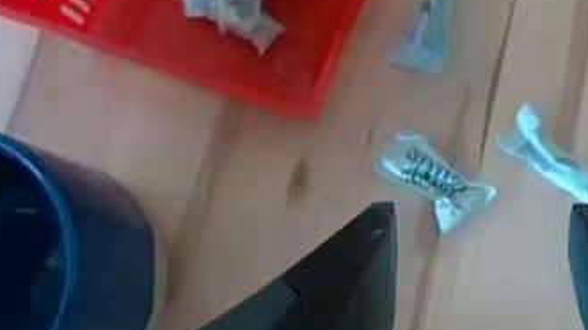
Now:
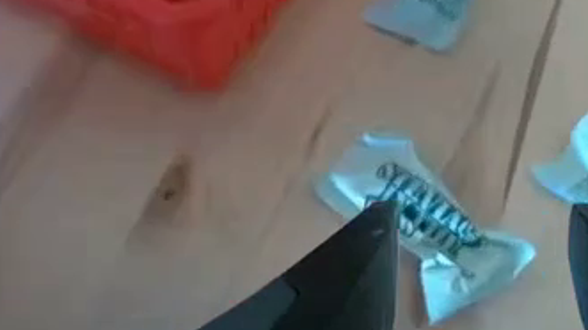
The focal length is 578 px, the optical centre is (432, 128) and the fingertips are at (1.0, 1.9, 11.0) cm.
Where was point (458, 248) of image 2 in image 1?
[454, 192]
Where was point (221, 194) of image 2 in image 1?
[324, 178]
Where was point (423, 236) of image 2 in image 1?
[434, 189]
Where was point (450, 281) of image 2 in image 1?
[450, 211]
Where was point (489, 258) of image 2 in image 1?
[471, 196]
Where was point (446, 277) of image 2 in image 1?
[448, 209]
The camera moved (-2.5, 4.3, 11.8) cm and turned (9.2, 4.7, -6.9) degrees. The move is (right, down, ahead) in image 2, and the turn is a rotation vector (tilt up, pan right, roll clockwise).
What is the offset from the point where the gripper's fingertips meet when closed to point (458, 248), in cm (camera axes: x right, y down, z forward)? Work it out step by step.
Match in image 1: (454, 192)
Lens distortion: small
Corrected for the turn = (454, 192) rotated by (-9.2, -4.7, 6.9) degrees = (393, 288)
Parallax in x = 393 - 458 = -65 px
Pixels from centre = 393 - 432 = -39 px
Depth = (focal length · move right - pixels from centre · move ahead) / parallax = (578 · (-2.5) - (-39) · 11.8) / (-65) = (-1445 - (-460.2)) / (-65) = -984.8 / (-65) = 15.2 cm
Right of the camera = (x - centre x) · depth / focal length = (458 - 432) · 15.2 / 578 = 0.7 cm
Down from the camera = (y - centre y) · depth / focal length = (248 - 128) · 15.2 / 578 = 3.2 cm
From the fingertips = (right, down, depth) - fingertips = (0.7, 3.2, 15.2) - (1.0, 1.9, 11.0) = (-0.3, 1.3, 4.2) cm
Between the fingers? no
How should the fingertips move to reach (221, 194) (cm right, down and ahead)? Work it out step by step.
Match in image 1: (324, 178)
Lens distortion: small
Corrected for the turn = (324, 178) rotated by (-9.2, -4.7, 6.9) degrees = (259, 258)
Parallax in y = 258 - 194 = 64 px
Pixels from centre = 258 - 128 = 130 px
Depth = (focal length · move down - pixels from centre · move ahead) / parallax = (578 · 4.3 - 130 · 11.8) / 64 = (2485.4 - 1534) / 64 = 951.4 / 64 = 14.9 cm
Right of the camera = (x - centre x) · depth / focal length = (221 - 432) · 14.9 / 578 = -5.4 cm
Down from the camera = (y - centre y) · depth / focal length = (194 - 128) · 14.9 / 578 = 1.7 cm
From the fingertips = (right, down, depth) - fingertips = (-5.4, 1.7, 14.9) - (1.0, 1.9, 11.0) = (-6.4, -0.2, 3.9) cm
Between the fingers? no
